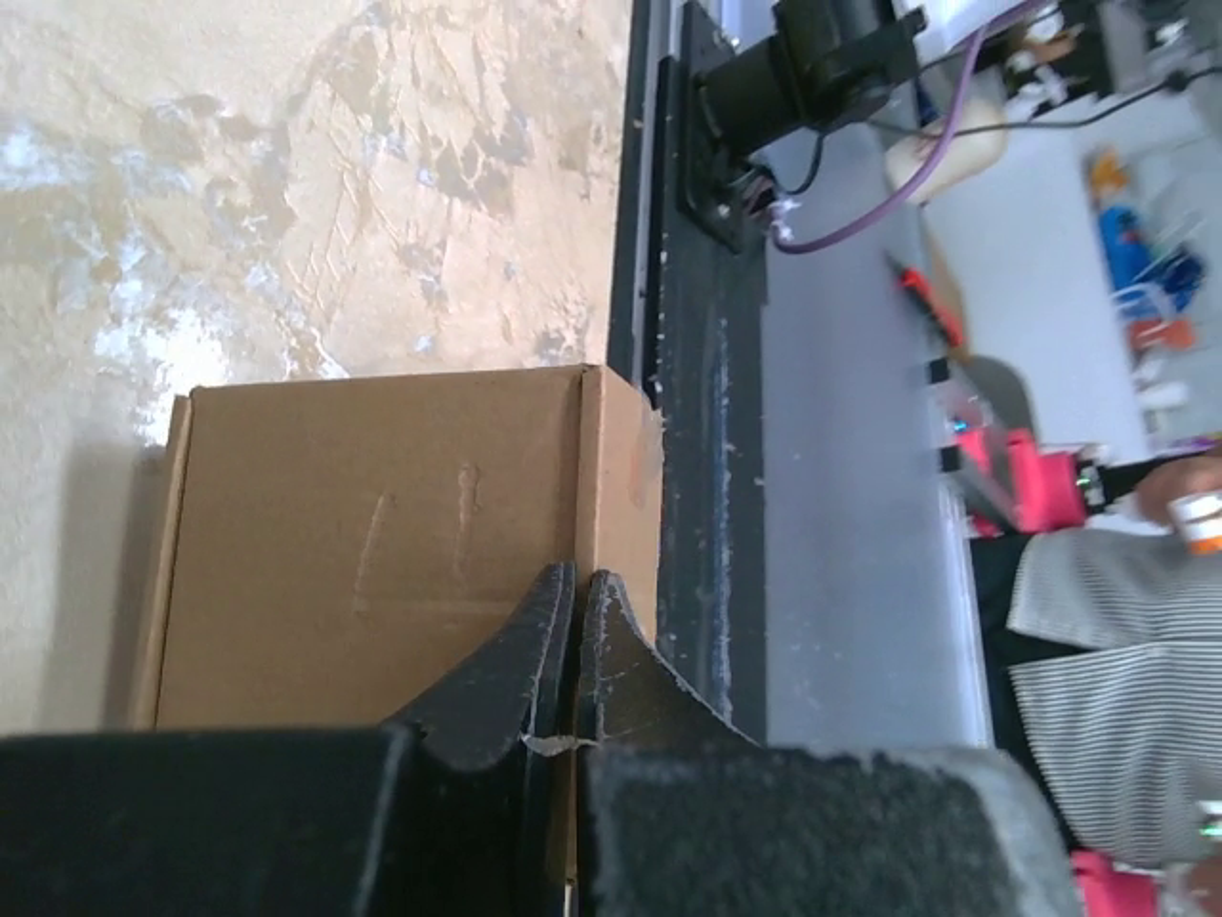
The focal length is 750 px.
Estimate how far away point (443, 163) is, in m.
0.323
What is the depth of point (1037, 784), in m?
0.863
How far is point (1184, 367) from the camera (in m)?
2.376
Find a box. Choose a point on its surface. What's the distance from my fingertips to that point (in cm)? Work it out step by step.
Where the fingertips would meet: at (581, 587), depth ≈ 14.8 cm
Box: at (358, 530), depth ≈ 16.4 cm
Forward = object depth - fingertip depth = 16.4 - 14.8 = 1.6 cm
Right of the fingertips ≈ -5.0 cm
Down from the fingertips ≈ -1.0 cm
Total distance = √(forward² + right² + down²) = √(1.6² + (-5.0)² + (-1.0)²) = 5.3 cm
